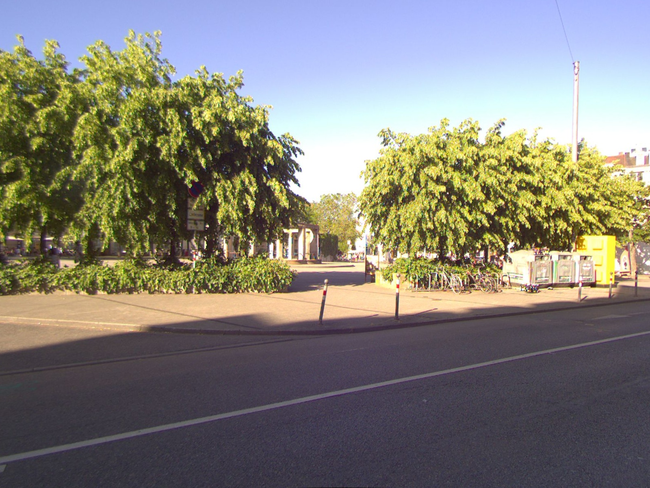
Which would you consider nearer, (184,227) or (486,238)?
(184,227)

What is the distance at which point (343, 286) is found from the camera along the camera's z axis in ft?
51.5

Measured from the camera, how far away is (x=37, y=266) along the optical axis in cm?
1269

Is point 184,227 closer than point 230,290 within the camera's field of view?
No

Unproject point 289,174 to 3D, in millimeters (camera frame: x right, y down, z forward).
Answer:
(-1339, -2581, 15568)

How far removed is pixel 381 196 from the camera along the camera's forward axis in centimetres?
1732

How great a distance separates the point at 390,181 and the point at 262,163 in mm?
5029

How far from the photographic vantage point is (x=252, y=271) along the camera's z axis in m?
14.0

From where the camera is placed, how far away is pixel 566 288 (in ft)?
54.0

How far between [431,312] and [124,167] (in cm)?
943

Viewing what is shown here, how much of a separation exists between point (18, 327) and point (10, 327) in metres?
0.14

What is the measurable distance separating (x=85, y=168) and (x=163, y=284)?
413 cm

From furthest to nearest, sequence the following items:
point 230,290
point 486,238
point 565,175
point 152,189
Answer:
1. point 565,175
2. point 486,238
3. point 230,290
4. point 152,189

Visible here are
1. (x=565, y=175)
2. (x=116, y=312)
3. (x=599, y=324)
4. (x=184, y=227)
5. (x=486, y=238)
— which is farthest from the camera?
(x=565, y=175)

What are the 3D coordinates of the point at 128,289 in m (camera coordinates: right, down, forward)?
(-6.41, 1.45, 13.39)

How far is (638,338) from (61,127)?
49.2 feet

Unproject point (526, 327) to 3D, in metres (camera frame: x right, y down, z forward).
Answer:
(4.22, 1.68, 8.17)

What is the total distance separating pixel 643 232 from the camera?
97.0ft

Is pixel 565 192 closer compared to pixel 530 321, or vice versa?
pixel 530 321

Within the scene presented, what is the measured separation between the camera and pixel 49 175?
12349 mm

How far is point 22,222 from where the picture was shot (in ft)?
41.3

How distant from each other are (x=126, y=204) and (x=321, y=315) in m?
6.97

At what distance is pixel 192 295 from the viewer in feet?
41.5
